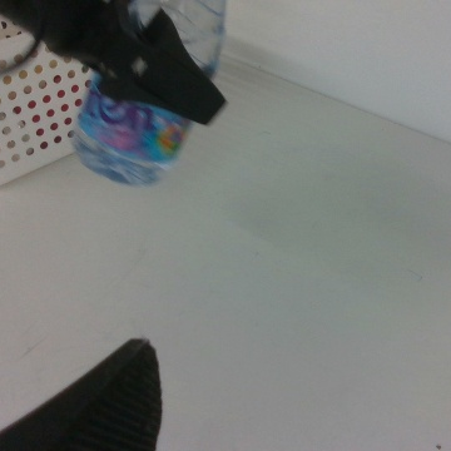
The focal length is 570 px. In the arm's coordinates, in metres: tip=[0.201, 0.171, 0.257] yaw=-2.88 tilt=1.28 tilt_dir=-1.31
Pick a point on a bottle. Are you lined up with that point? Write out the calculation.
Bottle: pixel (129, 138)
Spot straight below the gripper: below the picture
Offset right in the picture ≈ -0.111 m
Offset up in the picture ≈ 0.231 m
Picture right, in the arm's axes = (cos(yaw), sin(yaw)) = (cos(-2.88), sin(-2.88)) = (-0.966, -0.259)
Picture up, in the arm's axes = (-sin(yaw), cos(yaw)) = (0.259, -0.966)
Move = offset right × picture right + offset up × picture up = -0.111 × (-0.966, -0.259) + 0.231 × (0.259, -0.966) = (0.167, -0.194) m
Goal = tip + move = (0.201, 0.171) + (0.167, -0.194) = (0.368, -0.023) m
Length of the move = √(0.167² + (-0.194)²) = 0.256 m
Lined up (within 0.02 m)? 0.256 ≥ 0.02, so no
